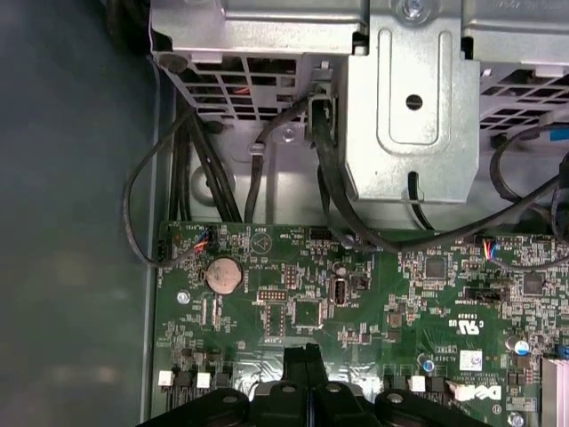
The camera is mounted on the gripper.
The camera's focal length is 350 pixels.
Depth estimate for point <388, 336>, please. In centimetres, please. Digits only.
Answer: 20.3
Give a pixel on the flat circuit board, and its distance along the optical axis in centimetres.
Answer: <356, 303>, 20.5 cm
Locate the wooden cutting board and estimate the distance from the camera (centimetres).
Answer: Wooden cutting board not found
